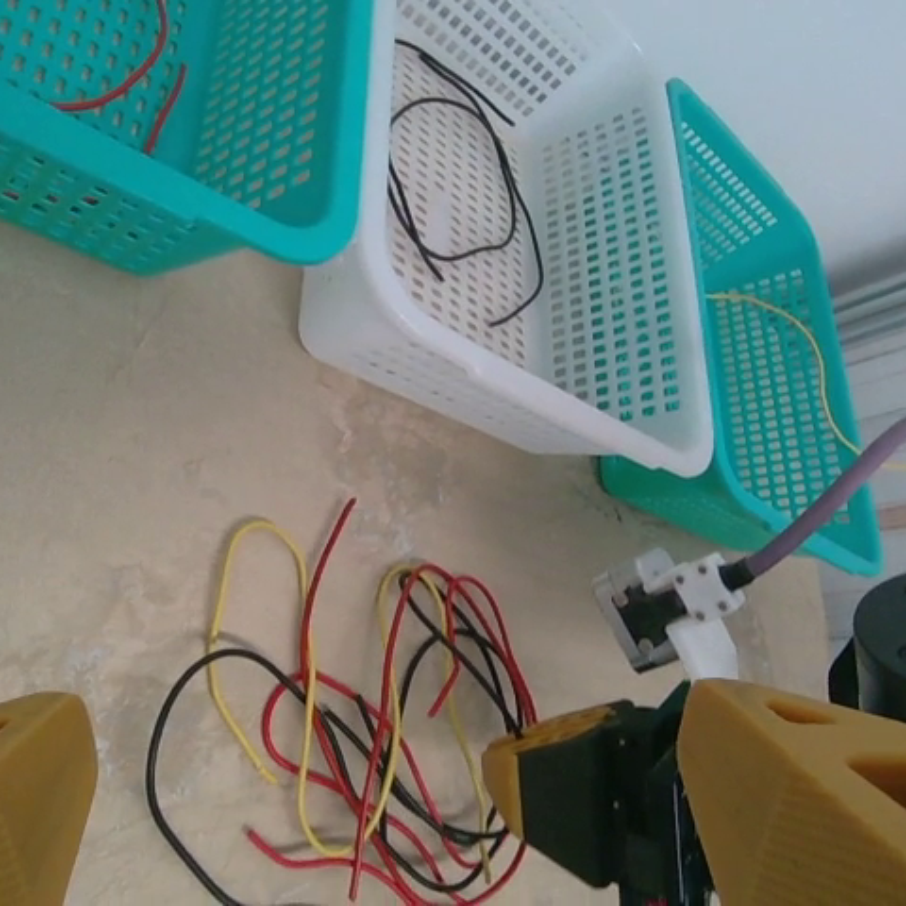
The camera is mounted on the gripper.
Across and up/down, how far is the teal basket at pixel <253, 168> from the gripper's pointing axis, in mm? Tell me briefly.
Go 54 mm left and 41 mm up.

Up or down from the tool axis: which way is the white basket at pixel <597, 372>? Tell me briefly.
The gripper should go down.

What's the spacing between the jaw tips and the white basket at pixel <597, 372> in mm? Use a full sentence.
Distance from the claw tips to the white basket at pixel <597, 372> is estimated at 418 mm.

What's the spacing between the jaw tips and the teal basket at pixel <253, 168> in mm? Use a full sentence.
Distance from the claw tips to the teal basket at pixel <253, 168> is estimated at 275 mm.

